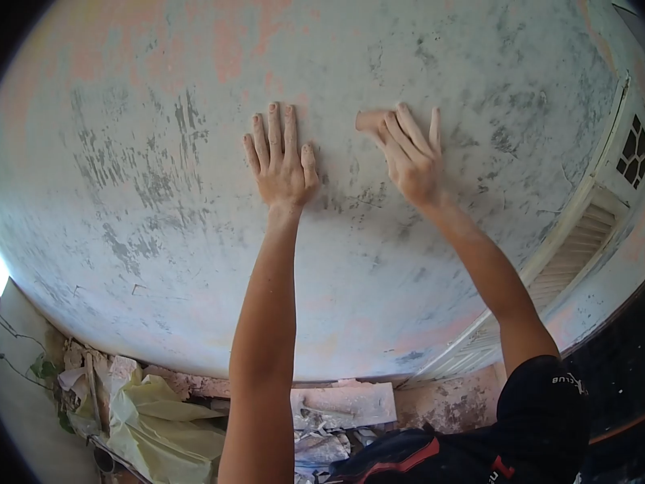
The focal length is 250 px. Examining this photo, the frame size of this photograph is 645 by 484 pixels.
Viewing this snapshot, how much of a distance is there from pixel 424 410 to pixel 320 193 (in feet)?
6.398

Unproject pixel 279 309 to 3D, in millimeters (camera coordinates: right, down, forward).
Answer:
(-53, 82, 294)

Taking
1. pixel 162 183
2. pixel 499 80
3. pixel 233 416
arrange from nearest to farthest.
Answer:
pixel 233 416 < pixel 499 80 < pixel 162 183

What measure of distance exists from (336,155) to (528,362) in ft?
1.332

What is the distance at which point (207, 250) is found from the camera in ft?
1.641

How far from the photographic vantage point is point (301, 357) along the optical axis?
97.0 cm

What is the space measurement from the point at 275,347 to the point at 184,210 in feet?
1.061

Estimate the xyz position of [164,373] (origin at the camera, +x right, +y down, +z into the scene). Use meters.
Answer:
(-1.059, 0.838, 1.204)

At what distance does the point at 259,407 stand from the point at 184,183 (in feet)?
1.207

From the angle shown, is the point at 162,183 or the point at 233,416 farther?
the point at 162,183

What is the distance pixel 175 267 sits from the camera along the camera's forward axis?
536 millimetres

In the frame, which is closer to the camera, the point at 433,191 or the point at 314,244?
the point at 433,191

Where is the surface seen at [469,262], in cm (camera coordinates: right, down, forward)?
(23.7, 3.2, 35.0)

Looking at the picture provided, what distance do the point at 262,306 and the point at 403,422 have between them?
1.870 metres

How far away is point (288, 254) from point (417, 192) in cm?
20.9

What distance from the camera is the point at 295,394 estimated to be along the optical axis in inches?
46.32

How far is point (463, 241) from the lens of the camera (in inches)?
13.48

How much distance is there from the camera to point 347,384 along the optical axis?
1234mm

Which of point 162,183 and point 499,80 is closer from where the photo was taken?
point 499,80

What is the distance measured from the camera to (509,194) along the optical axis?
42.5 cm

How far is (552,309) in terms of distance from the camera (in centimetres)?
95.2

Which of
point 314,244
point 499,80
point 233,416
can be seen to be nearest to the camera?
point 233,416

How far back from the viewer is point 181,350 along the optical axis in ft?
3.100
